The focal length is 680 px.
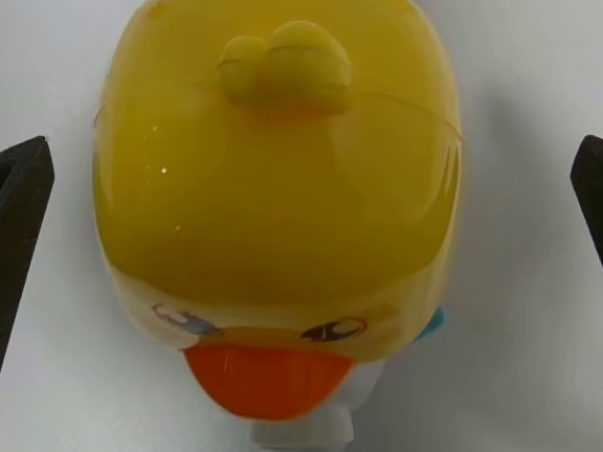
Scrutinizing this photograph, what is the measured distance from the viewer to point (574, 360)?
181 mm

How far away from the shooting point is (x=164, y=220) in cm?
7.3

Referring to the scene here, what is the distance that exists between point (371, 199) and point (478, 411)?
0.124m

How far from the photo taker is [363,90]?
0.070 m

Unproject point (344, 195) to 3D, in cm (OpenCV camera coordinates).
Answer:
(0.4, -0.3, 7.1)

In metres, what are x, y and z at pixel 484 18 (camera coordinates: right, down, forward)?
(0.052, -0.060, 0.198)

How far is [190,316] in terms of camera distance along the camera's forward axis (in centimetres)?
8.0

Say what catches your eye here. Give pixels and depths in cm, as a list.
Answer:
- duck [277, 172]: 6.9 cm

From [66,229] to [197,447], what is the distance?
69 mm

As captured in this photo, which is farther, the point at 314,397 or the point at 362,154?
the point at 314,397

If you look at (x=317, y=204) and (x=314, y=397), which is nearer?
(x=317, y=204)

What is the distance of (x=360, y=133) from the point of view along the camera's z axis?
70mm

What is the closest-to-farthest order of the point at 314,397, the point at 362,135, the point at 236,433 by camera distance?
the point at 362,135 < the point at 314,397 < the point at 236,433

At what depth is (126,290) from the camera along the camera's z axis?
0.084 metres

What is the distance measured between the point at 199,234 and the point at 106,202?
1.4 cm

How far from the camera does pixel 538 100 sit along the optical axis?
19.3 cm

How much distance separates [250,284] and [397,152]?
21 millimetres

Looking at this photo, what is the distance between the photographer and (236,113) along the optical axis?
0.068 metres
